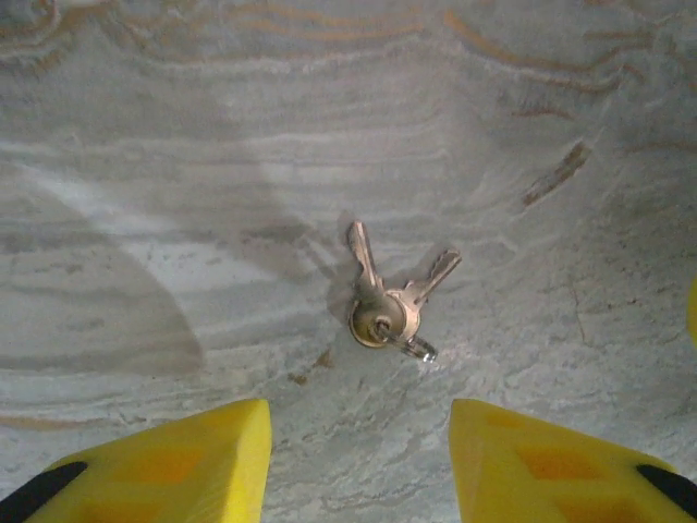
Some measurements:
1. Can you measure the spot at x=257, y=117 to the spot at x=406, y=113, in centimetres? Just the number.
3.5
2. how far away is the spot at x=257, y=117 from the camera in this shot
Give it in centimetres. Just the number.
9.3
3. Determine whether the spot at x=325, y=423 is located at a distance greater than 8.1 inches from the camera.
No
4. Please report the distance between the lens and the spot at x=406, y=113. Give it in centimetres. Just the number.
10.1
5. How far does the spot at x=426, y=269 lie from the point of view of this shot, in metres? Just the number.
0.107
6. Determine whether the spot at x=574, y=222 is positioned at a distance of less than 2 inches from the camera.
No
